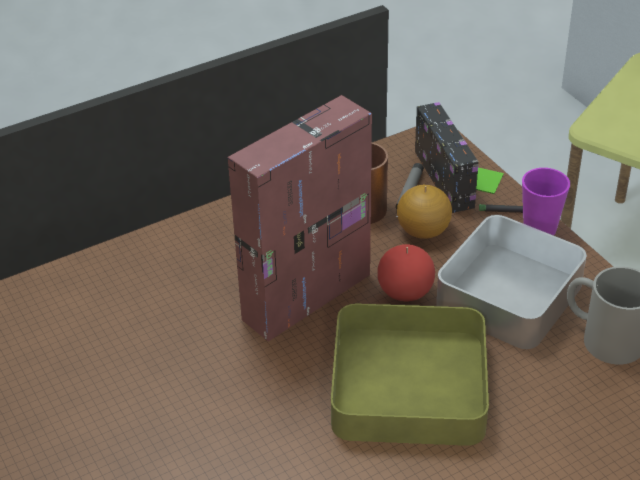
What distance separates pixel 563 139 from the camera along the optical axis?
351.5 cm

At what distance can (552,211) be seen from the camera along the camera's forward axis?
180.9 cm

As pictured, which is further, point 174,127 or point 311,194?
point 174,127

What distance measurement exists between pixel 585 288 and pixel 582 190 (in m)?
1.62

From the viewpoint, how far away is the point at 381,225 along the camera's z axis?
1.89 metres

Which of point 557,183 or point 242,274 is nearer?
point 242,274

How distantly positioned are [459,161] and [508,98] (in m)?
1.88

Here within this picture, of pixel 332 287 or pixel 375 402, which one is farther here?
pixel 332 287

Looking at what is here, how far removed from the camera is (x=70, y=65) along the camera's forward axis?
3.85 meters

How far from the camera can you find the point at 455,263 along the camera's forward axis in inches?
69.12

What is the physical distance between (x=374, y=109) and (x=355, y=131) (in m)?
0.68

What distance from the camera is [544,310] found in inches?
65.23

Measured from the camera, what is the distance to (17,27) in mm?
4027

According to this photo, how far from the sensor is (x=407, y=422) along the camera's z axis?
1539 mm

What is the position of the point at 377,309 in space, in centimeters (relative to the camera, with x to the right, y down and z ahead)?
(7.9, 9.5, 168.8)

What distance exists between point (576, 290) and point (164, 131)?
73.7cm

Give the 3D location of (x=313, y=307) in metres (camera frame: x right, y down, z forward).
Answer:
(-0.009, 0.095, 1.740)
